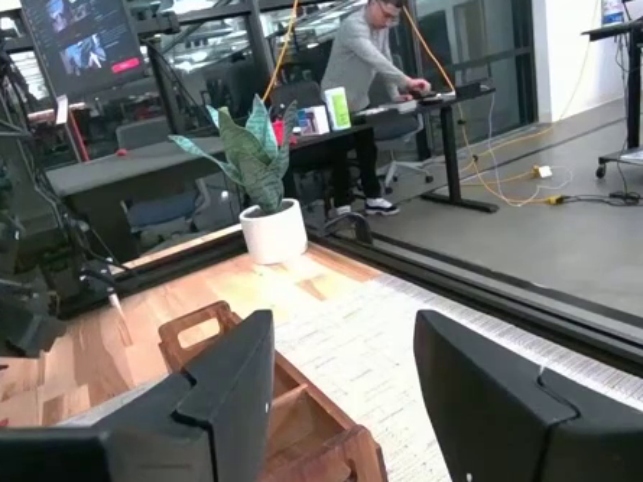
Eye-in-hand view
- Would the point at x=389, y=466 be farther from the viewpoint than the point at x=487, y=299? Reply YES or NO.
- NO
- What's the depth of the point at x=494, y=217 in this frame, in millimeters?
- ~2995 millimetres
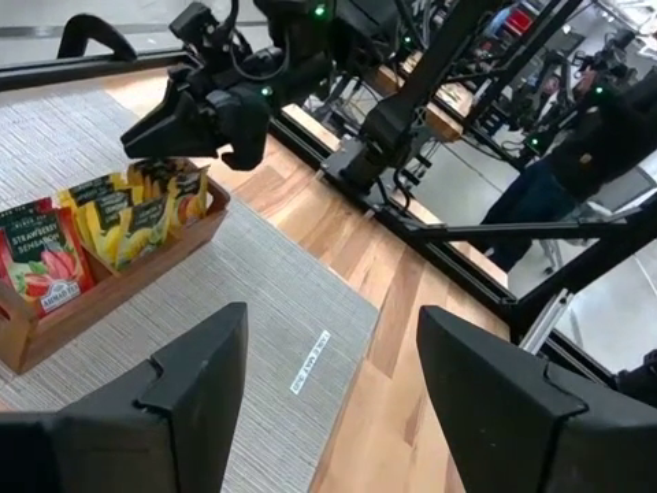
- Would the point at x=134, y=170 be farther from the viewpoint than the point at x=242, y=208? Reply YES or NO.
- NO
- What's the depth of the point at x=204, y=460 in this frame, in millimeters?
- ~72 millimetres
